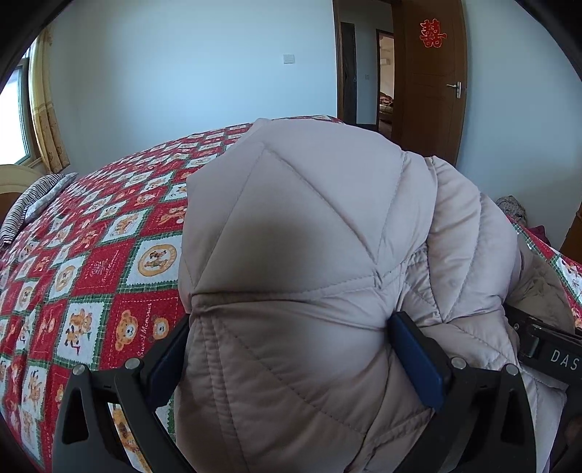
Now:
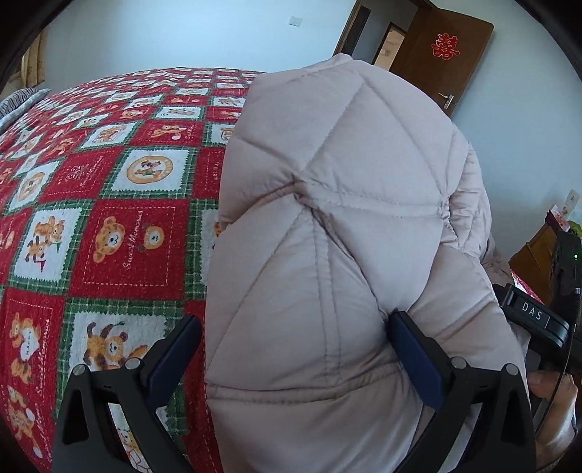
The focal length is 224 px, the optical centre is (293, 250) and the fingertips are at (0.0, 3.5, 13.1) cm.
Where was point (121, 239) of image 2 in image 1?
[135, 330]
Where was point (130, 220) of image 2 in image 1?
[142, 313]
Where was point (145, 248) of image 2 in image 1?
[154, 338]
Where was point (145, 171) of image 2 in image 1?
[153, 262]
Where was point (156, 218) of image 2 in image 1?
[162, 309]
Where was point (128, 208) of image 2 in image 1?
[140, 301]
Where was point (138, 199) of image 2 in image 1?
[148, 292]
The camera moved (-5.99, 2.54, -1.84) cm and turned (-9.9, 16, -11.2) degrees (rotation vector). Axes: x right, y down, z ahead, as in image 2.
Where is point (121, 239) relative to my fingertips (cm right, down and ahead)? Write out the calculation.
Same point in image 1: (135, 330)
Lens distortion: too large to triangulate
Estimated depth ≈ 13.8 cm
Right of the camera ≈ -13.6 cm
Down from the camera ≈ -0.9 cm
From the fingertips = (right, down, depth) − fingertips = (-13.6, -0.9, 13.8) − (0.0, 3.5, 13.1) = (-13.6, -4.4, 0.7) cm
Between the fingers? no
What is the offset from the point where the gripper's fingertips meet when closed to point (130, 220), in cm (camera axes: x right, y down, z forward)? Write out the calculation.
Same point in image 1: (142, 313)
Lens distortion: too large to triangulate
Estimated depth ≈ 15.1 cm
Right of the camera ≈ -13.7 cm
Down from the camera ≈ -2.5 cm
From the fingertips = (right, down, depth) − fingertips = (-13.7, -2.5, 15.1) − (0.0, 3.5, 13.1) = (-13.7, -6.0, 2.0) cm
Between the fingers? no
